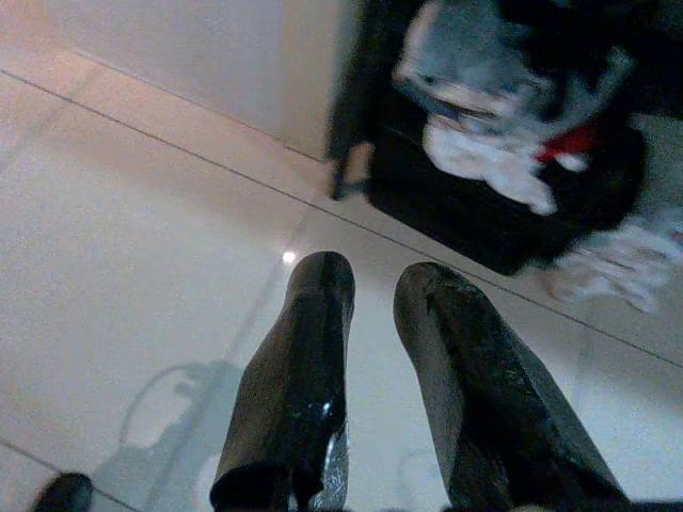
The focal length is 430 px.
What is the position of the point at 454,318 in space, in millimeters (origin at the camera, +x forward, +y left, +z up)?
(71, -18, -11)

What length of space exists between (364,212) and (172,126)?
431 millimetres

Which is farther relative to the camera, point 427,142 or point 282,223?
point 282,223

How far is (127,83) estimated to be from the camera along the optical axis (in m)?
0.91

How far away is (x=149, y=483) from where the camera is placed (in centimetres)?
62.1

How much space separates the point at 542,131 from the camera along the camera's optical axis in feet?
2.04

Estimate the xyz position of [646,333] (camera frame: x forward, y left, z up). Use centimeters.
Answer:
(78.9, -55.8, -14.7)

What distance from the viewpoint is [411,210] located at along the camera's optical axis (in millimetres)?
834

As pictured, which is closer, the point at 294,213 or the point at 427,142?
the point at 427,142

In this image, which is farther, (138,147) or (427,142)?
(138,147)

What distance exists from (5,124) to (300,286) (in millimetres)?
1042

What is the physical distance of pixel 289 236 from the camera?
0.81 m

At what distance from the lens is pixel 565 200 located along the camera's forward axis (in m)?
0.62

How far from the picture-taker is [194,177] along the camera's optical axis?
0.84m

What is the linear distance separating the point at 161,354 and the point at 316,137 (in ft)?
1.65

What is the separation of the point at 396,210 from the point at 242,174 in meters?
0.31

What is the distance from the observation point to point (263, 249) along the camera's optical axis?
2.596 feet

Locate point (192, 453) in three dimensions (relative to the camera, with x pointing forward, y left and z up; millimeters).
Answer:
(643, 225, -301)

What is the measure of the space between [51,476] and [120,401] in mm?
120

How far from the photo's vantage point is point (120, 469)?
0.62 meters

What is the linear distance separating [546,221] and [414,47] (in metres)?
0.32
